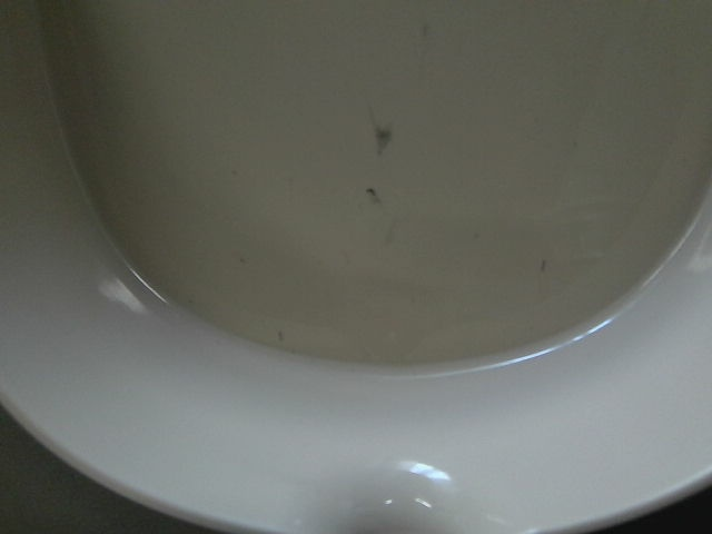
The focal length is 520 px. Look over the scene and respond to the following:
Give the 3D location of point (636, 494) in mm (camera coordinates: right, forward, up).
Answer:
(61, 112, -49)

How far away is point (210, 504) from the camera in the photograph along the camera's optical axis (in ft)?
0.385

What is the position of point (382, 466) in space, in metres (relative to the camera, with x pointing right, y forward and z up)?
(0.007, 0.132, -0.050)

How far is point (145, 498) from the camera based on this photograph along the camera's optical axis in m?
0.115

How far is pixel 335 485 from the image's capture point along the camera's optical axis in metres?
0.127

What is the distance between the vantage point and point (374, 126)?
5.27 inches

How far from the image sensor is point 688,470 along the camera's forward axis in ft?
0.372

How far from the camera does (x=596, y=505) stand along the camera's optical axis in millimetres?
112

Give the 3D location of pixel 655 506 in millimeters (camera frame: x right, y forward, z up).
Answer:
(63, 109, -50)

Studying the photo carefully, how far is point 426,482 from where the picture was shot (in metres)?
0.128

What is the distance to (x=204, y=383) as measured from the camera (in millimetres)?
142

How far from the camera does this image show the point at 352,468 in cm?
13.1
